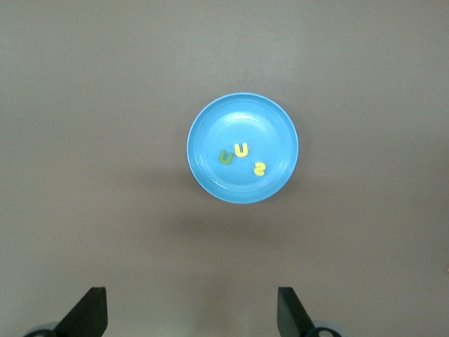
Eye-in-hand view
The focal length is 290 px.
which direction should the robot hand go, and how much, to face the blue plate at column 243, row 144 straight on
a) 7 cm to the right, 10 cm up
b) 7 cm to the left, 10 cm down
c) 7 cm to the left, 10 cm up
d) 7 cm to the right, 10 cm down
a) 7 cm to the right, 10 cm up

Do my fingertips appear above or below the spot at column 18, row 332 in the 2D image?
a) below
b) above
b) above

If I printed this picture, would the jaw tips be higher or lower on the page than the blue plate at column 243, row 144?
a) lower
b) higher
a) lower

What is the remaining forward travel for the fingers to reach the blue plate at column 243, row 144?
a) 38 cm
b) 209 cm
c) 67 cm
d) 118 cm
a) 38 cm

